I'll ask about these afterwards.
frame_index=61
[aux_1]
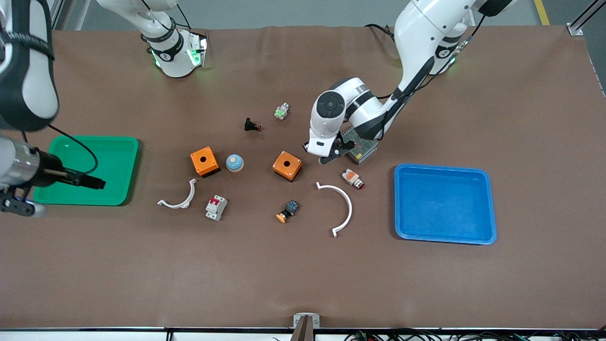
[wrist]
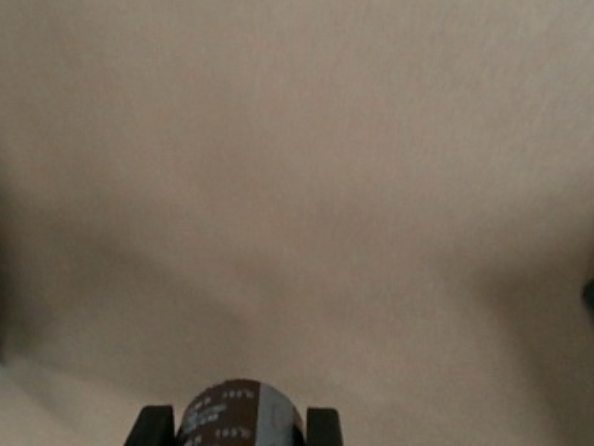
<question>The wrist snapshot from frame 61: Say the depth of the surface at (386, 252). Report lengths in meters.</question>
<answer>About 0.174m.</answer>
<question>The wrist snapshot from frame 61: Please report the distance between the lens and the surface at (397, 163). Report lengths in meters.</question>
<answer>About 0.166m.</answer>
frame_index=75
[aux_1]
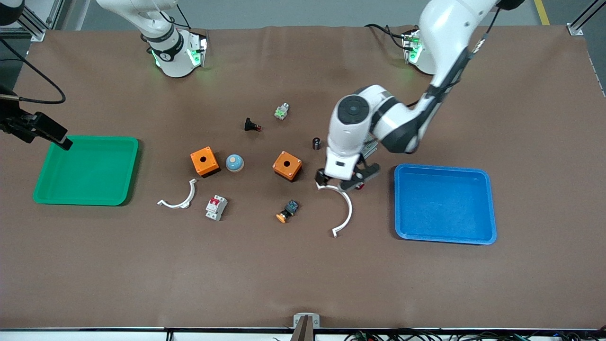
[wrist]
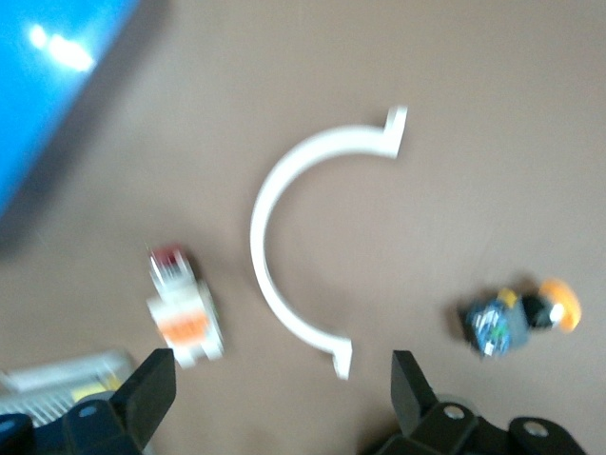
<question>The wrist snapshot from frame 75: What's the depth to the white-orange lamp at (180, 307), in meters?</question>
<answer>About 0.255m.</answer>
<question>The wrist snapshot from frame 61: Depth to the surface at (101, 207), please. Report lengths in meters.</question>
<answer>About 0.170m.</answer>
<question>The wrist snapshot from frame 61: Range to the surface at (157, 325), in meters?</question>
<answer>About 0.180m.</answer>
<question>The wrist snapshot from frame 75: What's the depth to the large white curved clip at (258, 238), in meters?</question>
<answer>About 0.264m.</answer>
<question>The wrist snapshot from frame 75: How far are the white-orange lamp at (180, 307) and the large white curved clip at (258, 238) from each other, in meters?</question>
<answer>About 0.072m.</answer>
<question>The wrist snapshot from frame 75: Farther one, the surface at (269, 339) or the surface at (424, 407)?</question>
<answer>The surface at (269, 339).</answer>
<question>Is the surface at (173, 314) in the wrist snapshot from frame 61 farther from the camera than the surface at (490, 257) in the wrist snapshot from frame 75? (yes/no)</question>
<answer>No.</answer>
